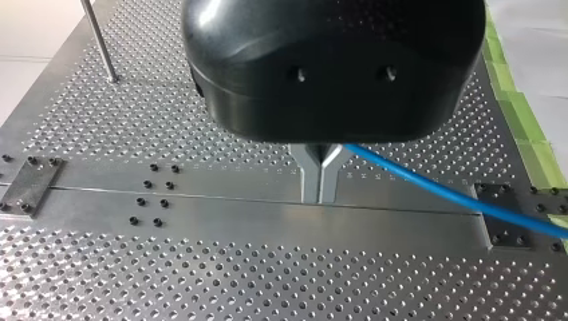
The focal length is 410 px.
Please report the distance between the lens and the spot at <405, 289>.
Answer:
0.466m
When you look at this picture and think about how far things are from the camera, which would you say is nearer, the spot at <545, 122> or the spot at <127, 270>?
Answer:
The spot at <127, 270>
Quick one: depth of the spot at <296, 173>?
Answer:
0.576m
